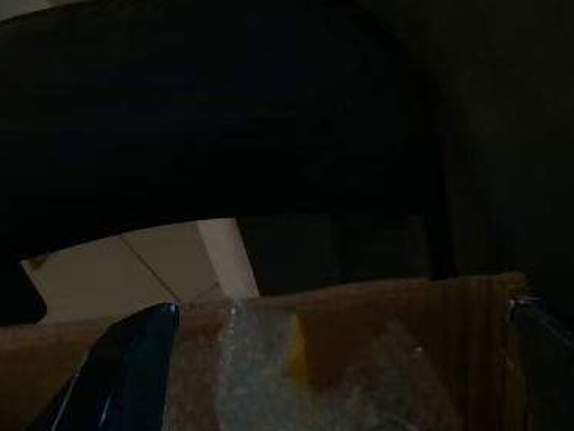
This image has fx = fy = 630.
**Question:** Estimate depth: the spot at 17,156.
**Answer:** That's 49.1 cm.

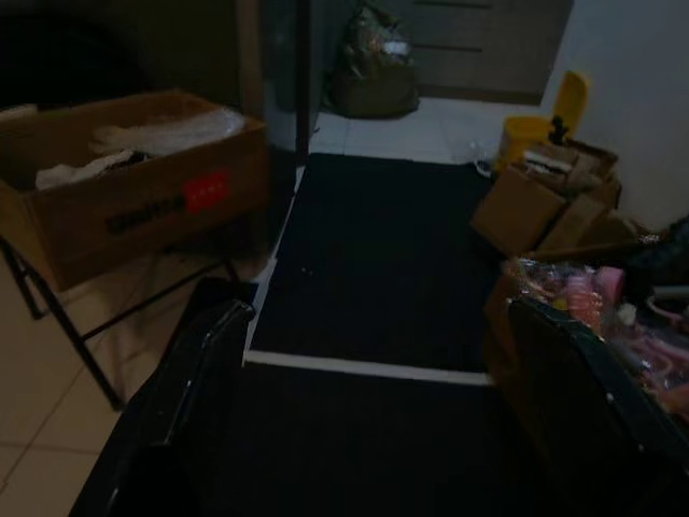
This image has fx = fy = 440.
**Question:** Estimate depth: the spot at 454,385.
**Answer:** That's 108.7 cm.

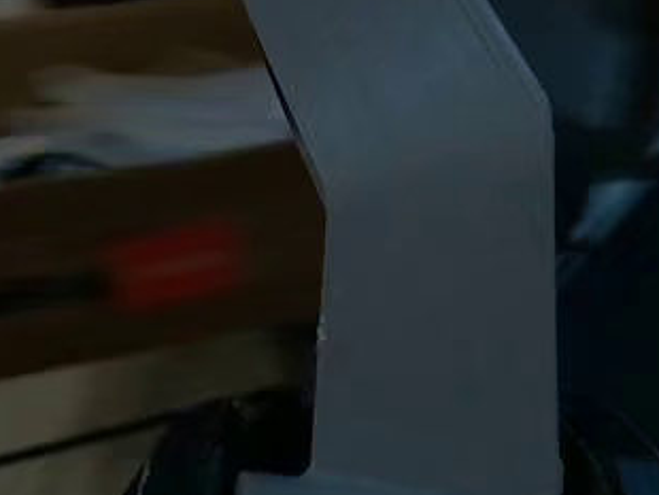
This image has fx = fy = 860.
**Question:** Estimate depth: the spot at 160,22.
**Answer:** That's 85.7 cm.

